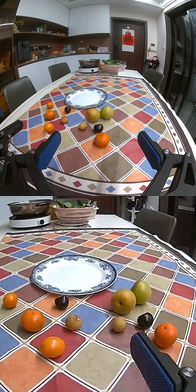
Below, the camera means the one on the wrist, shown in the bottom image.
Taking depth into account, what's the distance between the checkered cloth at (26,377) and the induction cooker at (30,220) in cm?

86.4 cm

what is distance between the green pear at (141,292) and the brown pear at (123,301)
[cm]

5.3 cm

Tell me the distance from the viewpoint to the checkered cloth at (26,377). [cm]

22.5 cm

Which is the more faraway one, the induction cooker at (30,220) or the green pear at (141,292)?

the induction cooker

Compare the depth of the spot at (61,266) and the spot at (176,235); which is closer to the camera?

the spot at (61,266)

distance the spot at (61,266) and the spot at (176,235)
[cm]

204.5 cm

